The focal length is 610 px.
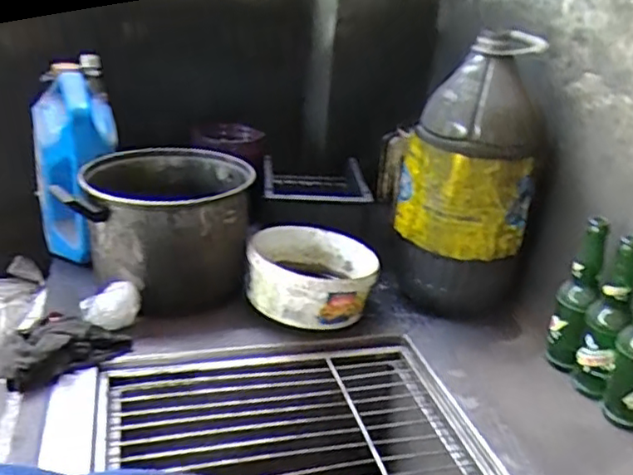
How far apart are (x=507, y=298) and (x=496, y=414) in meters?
0.266

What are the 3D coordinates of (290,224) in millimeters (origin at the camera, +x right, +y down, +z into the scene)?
(-44, -22, 1025)

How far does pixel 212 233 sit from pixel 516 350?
1.558 ft

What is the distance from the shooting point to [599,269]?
797 millimetres

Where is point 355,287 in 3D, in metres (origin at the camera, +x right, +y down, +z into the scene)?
(0.058, 0.073, 0.888)

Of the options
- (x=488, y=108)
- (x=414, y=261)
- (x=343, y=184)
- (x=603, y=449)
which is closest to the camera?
(x=603, y=449)

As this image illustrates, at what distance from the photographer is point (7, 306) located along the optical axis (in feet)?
3.894

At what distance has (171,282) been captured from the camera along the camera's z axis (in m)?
0.914

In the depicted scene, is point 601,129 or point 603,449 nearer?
point 603,449

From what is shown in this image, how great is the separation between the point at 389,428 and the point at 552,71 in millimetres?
583

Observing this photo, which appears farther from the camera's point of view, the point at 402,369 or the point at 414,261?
the point at 414,261

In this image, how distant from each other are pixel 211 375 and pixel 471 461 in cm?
34.3

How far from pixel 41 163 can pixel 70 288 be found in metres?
0.230

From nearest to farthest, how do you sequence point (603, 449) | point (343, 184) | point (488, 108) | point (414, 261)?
point (603, 449), point (488, 108), point (414, 261), point (343, 184)

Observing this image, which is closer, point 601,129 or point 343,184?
point 601,129

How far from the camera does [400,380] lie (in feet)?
2.798

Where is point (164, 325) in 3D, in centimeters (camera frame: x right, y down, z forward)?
(-21.8, 12.6, 86.8)

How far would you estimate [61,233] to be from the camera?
40.83 inches

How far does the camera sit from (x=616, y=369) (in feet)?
2.430

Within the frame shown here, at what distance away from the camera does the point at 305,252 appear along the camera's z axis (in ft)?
3.398

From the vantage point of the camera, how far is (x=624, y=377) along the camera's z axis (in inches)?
28.48

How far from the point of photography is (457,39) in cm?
128.3

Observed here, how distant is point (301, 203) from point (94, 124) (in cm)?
35.7
